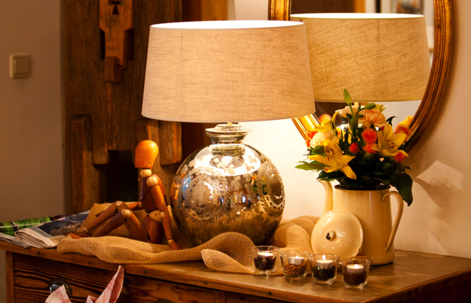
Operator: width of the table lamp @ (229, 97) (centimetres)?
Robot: I'd put it at 42.7 centimetres.
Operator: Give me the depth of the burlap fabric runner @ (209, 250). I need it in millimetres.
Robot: Its depth is about 2185 millimetres.
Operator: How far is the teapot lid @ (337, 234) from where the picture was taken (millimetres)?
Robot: About 2207 millimetres from the camera.
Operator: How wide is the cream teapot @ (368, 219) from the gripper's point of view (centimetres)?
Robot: I'd say 24.9 centimetres.
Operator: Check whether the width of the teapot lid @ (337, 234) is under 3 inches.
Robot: nope
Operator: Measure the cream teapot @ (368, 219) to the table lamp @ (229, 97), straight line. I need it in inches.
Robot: Close to 18.7 inches.
